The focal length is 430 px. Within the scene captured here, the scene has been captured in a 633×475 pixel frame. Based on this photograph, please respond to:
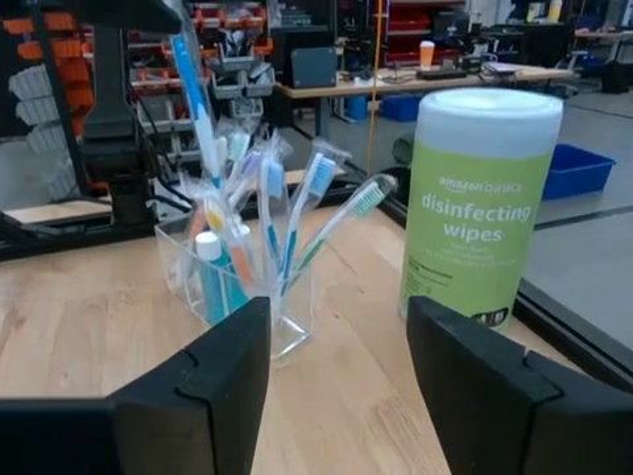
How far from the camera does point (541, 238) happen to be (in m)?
2.434

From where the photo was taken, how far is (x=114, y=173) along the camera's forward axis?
0.552 m

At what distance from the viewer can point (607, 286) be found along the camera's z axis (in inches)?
78.84

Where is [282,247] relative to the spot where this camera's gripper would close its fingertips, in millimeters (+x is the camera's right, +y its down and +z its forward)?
(-34, -11, 241)

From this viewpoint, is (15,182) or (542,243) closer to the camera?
(542,243)

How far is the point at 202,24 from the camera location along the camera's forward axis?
192.7cm

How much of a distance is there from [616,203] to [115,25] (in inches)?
128.60

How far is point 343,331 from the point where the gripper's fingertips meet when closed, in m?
0.317

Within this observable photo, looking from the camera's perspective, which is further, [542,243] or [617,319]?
[542,243]

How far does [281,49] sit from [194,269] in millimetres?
1983

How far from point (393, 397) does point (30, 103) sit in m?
2.666

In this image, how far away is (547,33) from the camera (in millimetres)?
4480

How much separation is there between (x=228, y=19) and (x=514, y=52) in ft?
10.584

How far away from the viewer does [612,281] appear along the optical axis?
2045 millimetres

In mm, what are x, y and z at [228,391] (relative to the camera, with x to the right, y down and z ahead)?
(-14, 24, 65)

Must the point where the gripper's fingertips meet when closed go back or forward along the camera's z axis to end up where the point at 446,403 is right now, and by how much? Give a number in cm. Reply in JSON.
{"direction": "back", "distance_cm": 2.4}

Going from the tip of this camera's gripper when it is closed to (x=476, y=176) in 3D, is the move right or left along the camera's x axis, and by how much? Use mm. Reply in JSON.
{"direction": "right", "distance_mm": 112}

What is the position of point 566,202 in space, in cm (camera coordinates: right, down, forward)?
(163.7, -22.9, 285.4)

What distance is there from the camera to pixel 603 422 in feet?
0.157

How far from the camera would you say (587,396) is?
6.0 cm

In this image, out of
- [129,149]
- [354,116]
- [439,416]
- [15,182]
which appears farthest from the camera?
[354,116]

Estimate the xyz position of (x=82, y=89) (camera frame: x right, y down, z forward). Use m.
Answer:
(-1.289, -0.816, 2.273)

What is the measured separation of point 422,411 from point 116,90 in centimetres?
51.5

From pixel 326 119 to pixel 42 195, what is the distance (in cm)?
201.4

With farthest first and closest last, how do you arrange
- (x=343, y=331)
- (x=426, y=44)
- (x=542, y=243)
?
(x=426, y=44) > (x=542, y=243) > (x=343, y=331)

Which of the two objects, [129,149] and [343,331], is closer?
[343,331]

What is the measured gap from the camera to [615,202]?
2.841 metres
